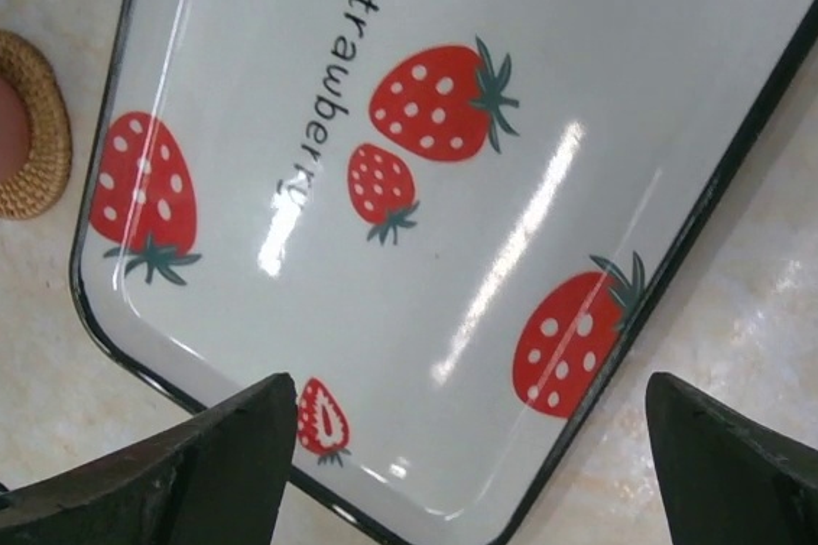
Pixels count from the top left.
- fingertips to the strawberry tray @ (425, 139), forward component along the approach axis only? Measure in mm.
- 139 mm
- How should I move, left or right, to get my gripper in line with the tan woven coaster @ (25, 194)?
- left
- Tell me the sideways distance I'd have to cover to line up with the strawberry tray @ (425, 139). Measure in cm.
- left 2 cm
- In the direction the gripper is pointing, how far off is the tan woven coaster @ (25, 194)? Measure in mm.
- 184 mm
